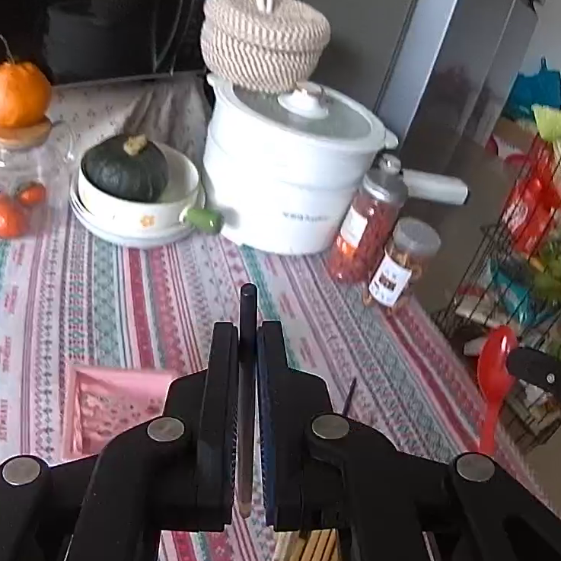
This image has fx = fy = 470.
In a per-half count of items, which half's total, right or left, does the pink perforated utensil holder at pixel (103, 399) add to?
left

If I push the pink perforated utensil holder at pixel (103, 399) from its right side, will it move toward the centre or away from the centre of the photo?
away from the centre

